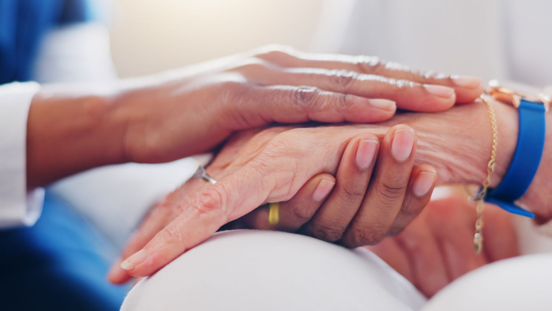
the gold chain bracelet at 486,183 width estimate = 0.4 centimetres
